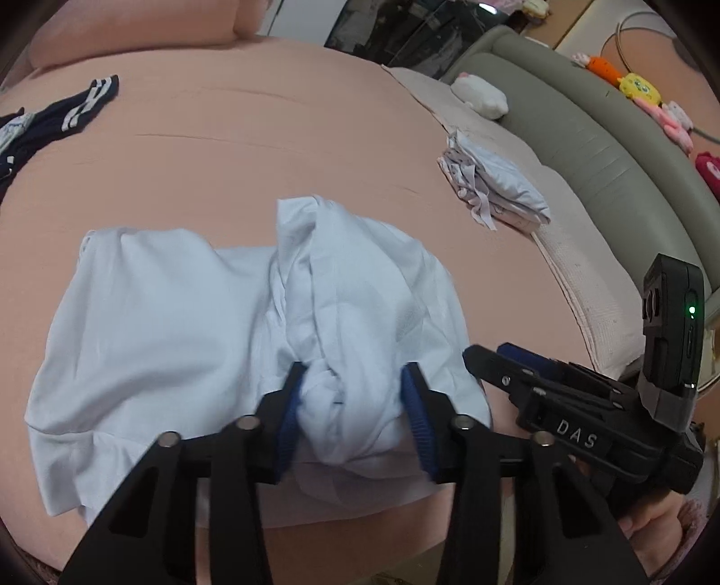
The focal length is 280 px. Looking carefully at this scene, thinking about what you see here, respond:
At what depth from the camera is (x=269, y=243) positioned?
0.616 feet

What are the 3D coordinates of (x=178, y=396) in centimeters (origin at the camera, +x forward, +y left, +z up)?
(8.6, 6.8, -3.8)

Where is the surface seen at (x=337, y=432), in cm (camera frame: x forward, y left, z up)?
(9.5, 0.6, -5.0)

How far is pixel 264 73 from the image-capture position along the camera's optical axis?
387 mm

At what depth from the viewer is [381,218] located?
0.256m

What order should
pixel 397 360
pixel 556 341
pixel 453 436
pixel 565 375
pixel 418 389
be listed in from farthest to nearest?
pixel 556 341 > pixel 565 375 > pixel 397 360 > pixel 418 389 > pixel 453 436

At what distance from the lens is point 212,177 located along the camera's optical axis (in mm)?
198

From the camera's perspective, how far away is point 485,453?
60mm

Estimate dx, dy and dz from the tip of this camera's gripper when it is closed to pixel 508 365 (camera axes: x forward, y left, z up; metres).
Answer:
(0.007, -0.088, -0.004)

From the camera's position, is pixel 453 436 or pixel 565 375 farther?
pixel 565 375

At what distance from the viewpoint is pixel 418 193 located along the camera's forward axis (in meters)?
0.320

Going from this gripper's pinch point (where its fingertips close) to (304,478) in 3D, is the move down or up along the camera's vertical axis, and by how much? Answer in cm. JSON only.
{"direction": "down", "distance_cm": 5.2}

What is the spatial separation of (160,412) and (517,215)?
49.5 centimetres

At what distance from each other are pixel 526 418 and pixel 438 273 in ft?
0.335

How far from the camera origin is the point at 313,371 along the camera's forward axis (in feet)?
0.342

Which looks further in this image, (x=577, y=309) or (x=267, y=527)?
(x=577, y=309)

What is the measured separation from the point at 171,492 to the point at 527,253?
19.11 inches

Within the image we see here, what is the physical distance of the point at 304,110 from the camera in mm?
336

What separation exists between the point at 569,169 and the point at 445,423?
0.998 metres

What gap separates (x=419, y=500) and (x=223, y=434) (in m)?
0.135

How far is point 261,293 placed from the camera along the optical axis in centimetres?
12.6

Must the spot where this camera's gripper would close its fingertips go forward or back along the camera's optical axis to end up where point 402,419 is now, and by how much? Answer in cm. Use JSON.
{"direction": "back", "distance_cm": 2.7}

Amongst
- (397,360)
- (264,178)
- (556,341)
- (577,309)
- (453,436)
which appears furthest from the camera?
(577,309)

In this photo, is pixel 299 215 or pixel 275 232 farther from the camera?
pixel 275 232

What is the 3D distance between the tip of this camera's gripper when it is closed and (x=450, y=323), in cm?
6.7

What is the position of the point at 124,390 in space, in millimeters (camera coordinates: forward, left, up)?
(75, 89, -35)

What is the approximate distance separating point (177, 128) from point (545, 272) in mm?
560
